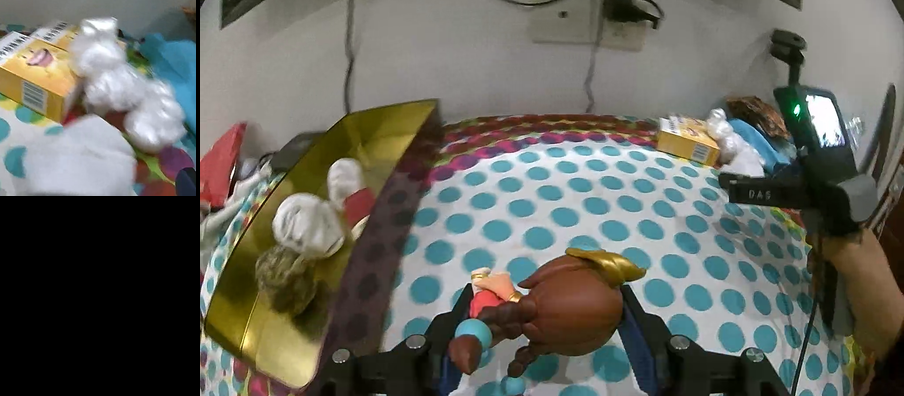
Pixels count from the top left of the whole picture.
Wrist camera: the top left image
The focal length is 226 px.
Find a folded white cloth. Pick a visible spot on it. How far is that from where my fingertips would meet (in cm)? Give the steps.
Where the fingertips would meet: pixel (87, 167), depth ≈ 12.9 cm
Folded white cloth: pixel (79, 168), depth ≈ 10.9 cm
Ahead = object depth - fingertip depth = 10.9 - 12.9 = -2.0 cm
Right of the fingertips ≈ -0.4 cm
Down from the fingertips ≈ -0.5 cm
Total distance = √(ahead² + right² + down²) = √((-2.0)² + (-0.4)² + (-0.5)²) = 2.1 cm
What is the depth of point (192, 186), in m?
0.087
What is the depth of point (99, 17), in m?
0.279
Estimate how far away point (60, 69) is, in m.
0.172
